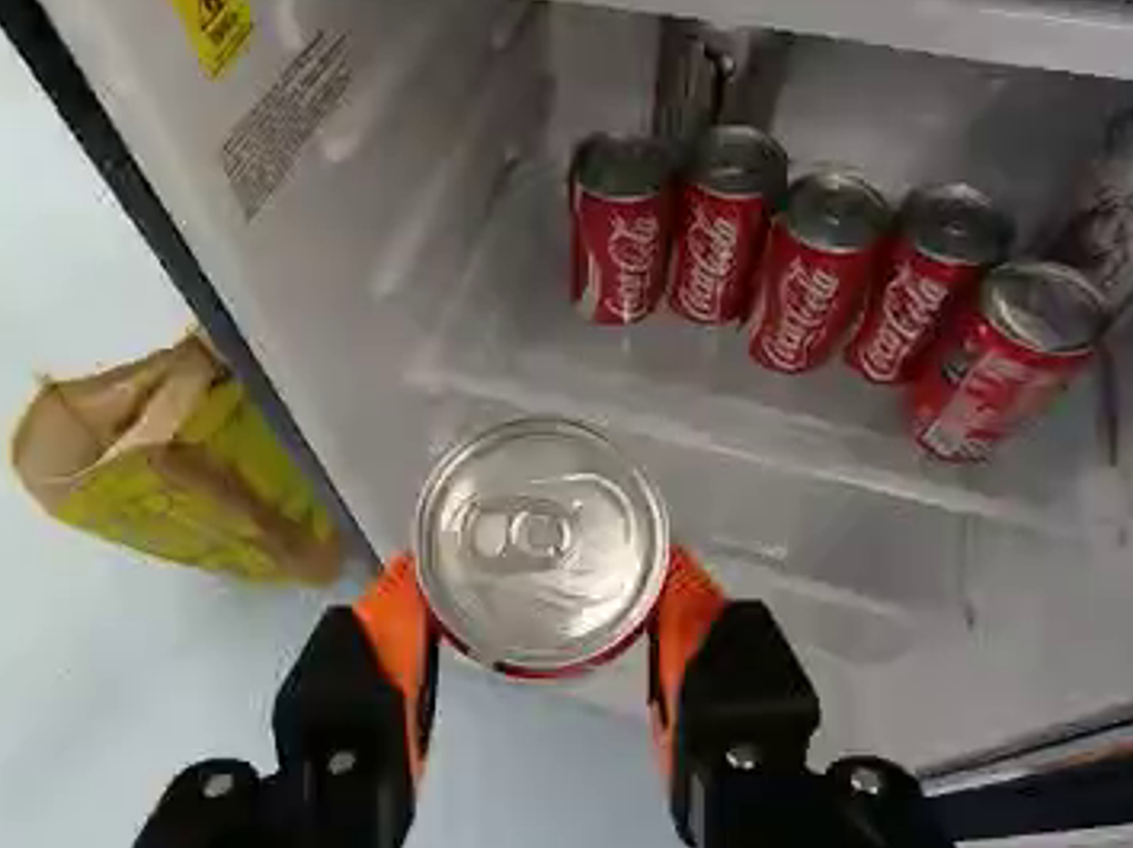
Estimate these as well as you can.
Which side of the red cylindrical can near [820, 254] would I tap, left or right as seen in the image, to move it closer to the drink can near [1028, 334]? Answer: left
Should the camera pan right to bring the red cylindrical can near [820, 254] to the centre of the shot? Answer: yes
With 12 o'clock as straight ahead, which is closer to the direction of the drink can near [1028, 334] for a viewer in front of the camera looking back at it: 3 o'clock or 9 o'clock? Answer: 9 o'clock
